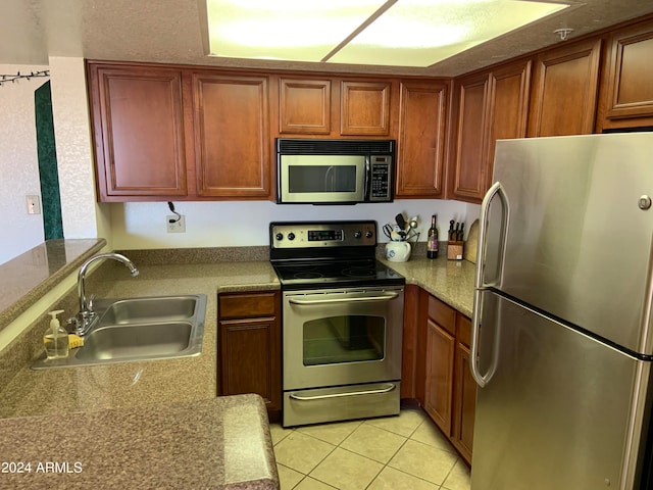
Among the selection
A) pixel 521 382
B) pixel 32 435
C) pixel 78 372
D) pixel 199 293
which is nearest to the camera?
pixel 32 435

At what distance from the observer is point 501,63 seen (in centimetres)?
238

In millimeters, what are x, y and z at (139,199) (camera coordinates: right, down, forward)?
(-1034, -251, 2631)

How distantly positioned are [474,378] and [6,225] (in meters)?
2.86

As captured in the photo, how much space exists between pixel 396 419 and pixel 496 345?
1.21 meters

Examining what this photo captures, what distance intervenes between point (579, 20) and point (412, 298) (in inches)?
62.5

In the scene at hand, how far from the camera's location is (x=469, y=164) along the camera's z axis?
2.73m

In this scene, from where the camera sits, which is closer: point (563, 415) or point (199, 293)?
point (563, 415)

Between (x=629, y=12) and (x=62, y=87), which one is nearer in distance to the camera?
(x=629, y=12)

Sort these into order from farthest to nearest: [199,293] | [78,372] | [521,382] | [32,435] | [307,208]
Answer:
[307,208] → [199,293] → [521,382] → [78,372] → [32,435]

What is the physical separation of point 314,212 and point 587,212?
1944 millimetres

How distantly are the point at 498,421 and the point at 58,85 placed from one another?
258 cm

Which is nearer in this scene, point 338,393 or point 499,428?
point 499,428

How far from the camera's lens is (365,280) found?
2662 mm

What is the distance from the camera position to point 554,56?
6.63 ft

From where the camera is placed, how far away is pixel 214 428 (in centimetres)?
81

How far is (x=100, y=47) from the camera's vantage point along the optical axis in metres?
2.17

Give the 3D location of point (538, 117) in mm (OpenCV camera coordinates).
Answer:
(939, -563, 2113)

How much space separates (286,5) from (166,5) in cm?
39

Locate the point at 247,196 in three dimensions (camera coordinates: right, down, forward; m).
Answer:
(-0.46, -0.28, 2.74)

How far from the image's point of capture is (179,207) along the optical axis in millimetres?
2955

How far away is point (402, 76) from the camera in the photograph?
110 inches

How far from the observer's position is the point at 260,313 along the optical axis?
2592 mm
